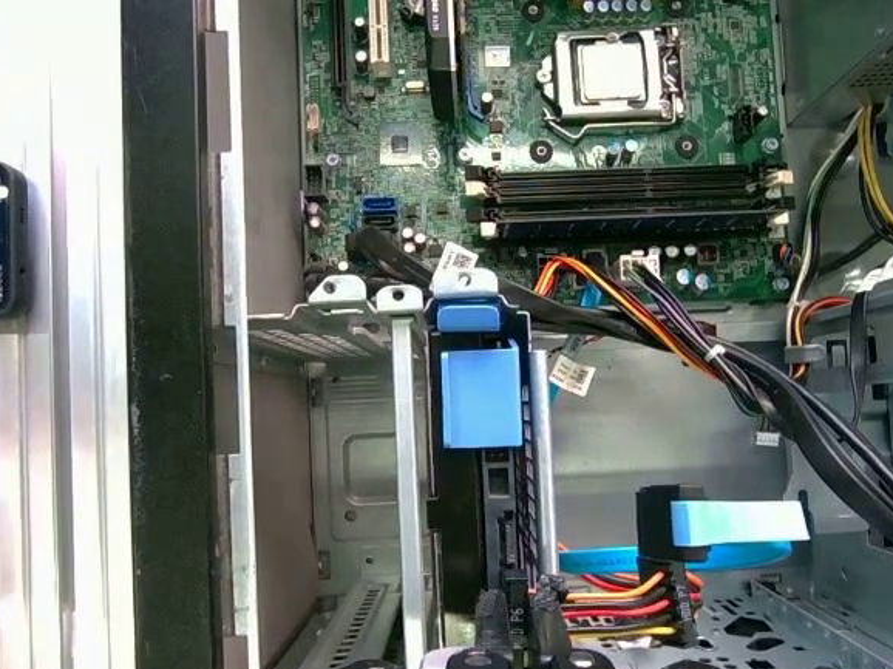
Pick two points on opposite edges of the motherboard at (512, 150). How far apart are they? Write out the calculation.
Physical span ≈ 24.3 cm
Edge pixels: (303, 150), (782, 150)
Span in the image = 782 − 303 = 479 px
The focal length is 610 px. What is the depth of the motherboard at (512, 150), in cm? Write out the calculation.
Depth = focal length × physical span / span in the image = 610 × 24.3 / 479 = 30.9 cm
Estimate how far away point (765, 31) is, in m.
0.32
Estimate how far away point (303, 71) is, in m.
0.31
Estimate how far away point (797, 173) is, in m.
0.32
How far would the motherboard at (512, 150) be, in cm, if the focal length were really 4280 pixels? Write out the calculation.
Depth = focal length × physical span / span in the image = 4280 × 24.3 / 479 = 217.1 cm
